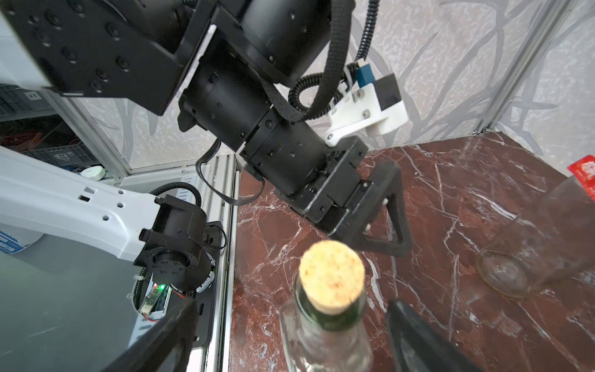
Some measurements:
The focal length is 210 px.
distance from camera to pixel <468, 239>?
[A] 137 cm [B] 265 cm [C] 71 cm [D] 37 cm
D
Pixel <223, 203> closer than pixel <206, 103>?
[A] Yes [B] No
B
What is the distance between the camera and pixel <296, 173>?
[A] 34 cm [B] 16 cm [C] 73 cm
B
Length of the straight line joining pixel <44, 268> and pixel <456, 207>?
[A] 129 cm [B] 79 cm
B
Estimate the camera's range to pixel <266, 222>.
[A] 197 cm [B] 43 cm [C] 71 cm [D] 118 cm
B
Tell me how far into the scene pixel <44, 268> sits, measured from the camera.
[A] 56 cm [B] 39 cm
B
